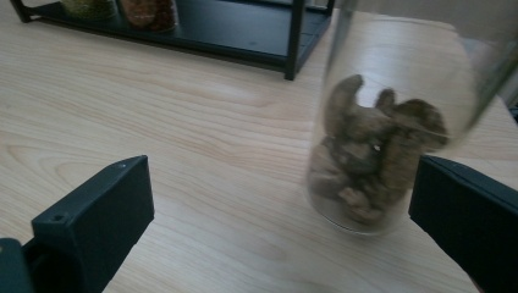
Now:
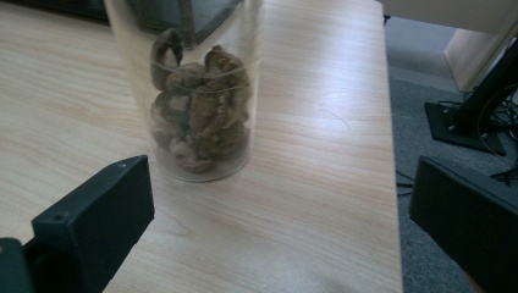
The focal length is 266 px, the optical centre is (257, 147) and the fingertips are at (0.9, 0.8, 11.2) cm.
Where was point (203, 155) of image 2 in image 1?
[383, 208]
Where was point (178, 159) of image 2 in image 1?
[354, 209]
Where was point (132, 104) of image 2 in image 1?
[261, 141]
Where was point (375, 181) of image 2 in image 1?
out of view
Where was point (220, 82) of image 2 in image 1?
[428, 135]
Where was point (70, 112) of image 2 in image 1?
[202, 150]
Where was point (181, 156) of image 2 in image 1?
[356, 206]
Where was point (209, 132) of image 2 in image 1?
[410, 186]
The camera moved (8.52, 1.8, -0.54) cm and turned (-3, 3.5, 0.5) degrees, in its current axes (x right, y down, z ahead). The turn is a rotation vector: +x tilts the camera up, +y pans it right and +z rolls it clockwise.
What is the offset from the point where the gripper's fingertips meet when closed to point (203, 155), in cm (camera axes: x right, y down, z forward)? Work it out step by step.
Match in image 1: (383, 208)
Lens distortion: small
Without the rotation = (383, 208) rotated by (3, -3.5, -0.5) degrees = (363, 191)
Parallax in x = 363 - 203 = 160 px
Pixels from centre = 363 - 257 = 106 px
Depth = (focal length × move right - pixels from centre × move ahead) / parallax = (266 × 8.52 - 106 × (-0.54)) / 160 = (2266.32 - (-57.24)) / 160 = 2323.56 / 160 = 14.5 cm
Right of the camera = (x - centre x) × depth / focal length = (203 - 257) × 14.5 / 266 = -2.9 cm
Down from the camera = (y - centre y) × depth / focal length = (155 - 147) × 14.5 / 266 = 0.4 cm
From the fingertips = (right, down, depth) - fingertips = (-2.9, 0.4, 14.5) - (0.9, 0.8, 11.2) = (-3.8, -0.4, 3.3) cm
Would the fingertips close on that exact spot? no
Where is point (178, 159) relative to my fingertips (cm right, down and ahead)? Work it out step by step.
Match in image 1: (354, 209)
Lens distortion: small
Without the rotation = (354, 209) rotated by (3, -3.5, -0.5) degrees = (336, 193)
Parallax in x = 336 - 178 = 158 px
Pixels from centre = 336 - 257 = 79 px
Depth = (focal length × move right - pixels from centre × move ahead) / parallax = (266 × 8.52 - 79 × (-0.54)) / 158 = (2266.32 - (-42.66)) / 158 = 2308.98 / 158 = 14.6 cm
Right of the camera = (x - centre x) × depth / focal length = (178 - 257) × 14.6 / 266 = -4.3 cm
Down from the camera = (y - centre y) × depth / focal length = (159 - 147) × 14.6 / 266 = 0.7 cm
From the fingertips = (right, down, depth) - fingertips = (-4.3, 0.7, 14.6) - (0.9, 0.8, 11.2) = (-5.2, -0.1, 3.4) cm
Would the fingertips close on that exact spot? no
